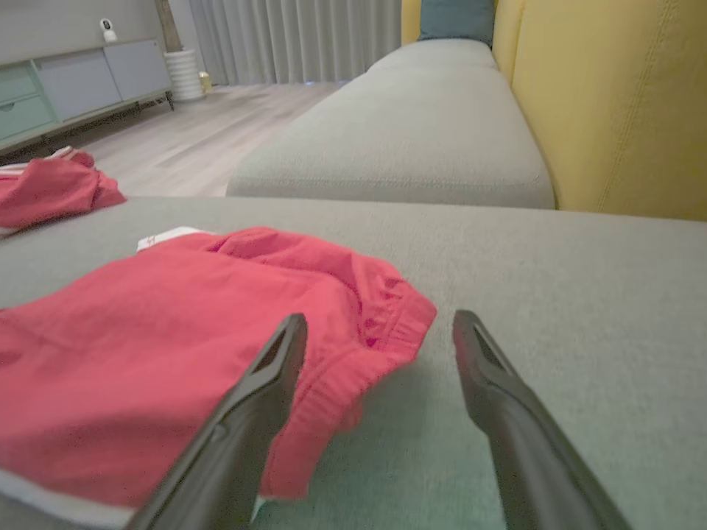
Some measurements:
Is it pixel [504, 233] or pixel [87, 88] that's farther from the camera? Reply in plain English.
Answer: I think pixel [87, 88].
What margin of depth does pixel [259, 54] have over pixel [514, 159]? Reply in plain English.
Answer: About 3071 mm further away.
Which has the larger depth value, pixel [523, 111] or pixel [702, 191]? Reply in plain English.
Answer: pixel [523, 111]
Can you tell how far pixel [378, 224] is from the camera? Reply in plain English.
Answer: 357 mm or so.
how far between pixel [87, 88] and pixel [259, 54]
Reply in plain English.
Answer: roughly 1813 mm
